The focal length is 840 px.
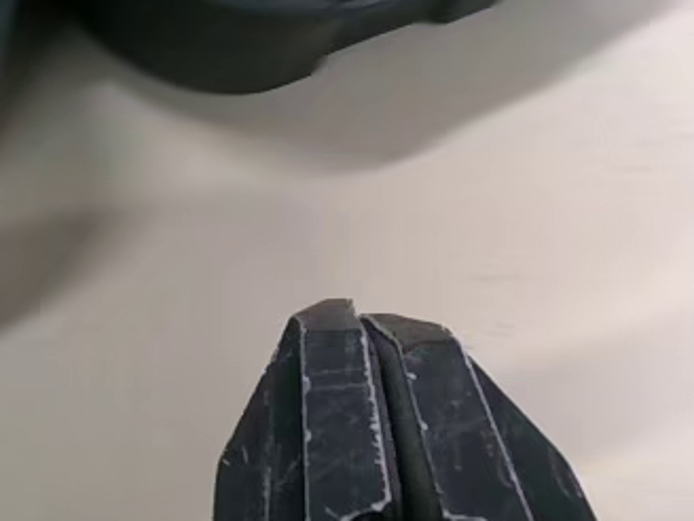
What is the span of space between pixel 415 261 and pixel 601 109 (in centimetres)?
6.0

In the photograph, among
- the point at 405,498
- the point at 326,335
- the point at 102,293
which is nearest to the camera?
the point at 405,498

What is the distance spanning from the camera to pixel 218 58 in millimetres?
131

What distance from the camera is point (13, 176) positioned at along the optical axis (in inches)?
4.88

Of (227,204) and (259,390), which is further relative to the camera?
(227,204)

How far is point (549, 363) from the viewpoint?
0.14m

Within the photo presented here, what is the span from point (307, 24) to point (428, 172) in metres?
0.04

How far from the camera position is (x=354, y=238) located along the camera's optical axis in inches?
5.55

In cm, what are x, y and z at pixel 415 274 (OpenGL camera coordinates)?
(1.2, -0.2, -14.2)

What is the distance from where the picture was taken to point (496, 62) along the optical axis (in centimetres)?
16.8

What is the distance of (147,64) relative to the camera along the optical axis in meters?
0.14

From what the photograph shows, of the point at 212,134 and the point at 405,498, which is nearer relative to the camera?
the point at 405,498

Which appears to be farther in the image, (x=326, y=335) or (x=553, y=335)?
(x=553, y=335)

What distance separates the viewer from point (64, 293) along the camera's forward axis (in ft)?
0.39

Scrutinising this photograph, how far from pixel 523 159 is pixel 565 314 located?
0.103ft

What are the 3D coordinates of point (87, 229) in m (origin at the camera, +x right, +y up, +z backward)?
(-0.039, 0.005, -0.124)

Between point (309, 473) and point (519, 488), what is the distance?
0.02 meters

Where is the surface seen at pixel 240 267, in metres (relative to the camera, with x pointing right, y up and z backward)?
(-0.017, -0.001, -0.131)

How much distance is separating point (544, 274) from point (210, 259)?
0.06 metres

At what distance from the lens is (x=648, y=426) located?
0.15 metres

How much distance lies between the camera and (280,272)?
13.3 centimetres

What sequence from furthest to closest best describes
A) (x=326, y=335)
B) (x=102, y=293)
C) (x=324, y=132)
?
(x=324, y=132), (x=102, y=293), (x=326, y=335)

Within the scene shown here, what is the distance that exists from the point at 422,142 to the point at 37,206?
6.9 centimetres
